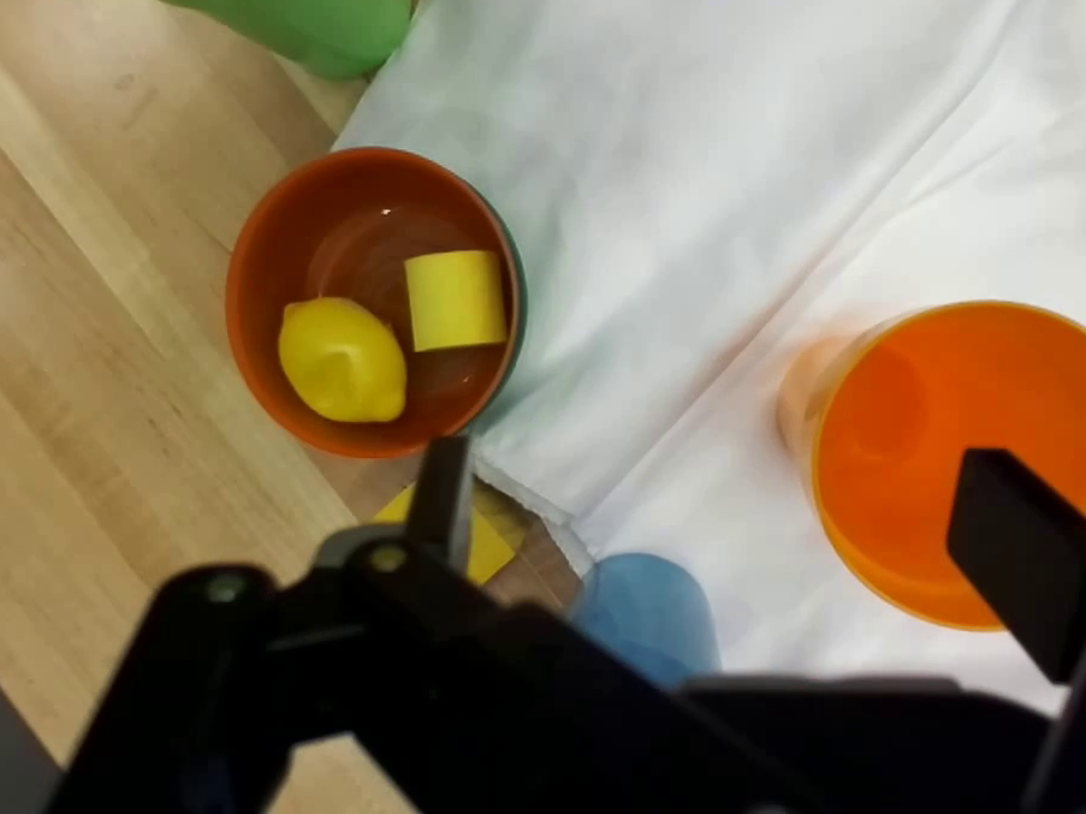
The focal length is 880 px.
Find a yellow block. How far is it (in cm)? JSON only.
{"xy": [492, 542], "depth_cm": 35.5}
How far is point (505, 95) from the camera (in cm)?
38.6
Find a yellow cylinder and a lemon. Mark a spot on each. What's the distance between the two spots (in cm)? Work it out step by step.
Yellow cylinder: at (456, 301), depth ≈ 33.9 cm
Lemon: at (340, 361), depth ≈ 34.4 cm
Offset in the image plane ≈ 5.1 cm
Depth offset = 34.4 - 33.9 = 0.5 cm
Distance = √(offset in the image plane² + depth offset²) = √(5.1² + 0.5²) = 5.1 cm
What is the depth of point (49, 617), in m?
0.43
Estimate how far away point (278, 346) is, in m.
0.37
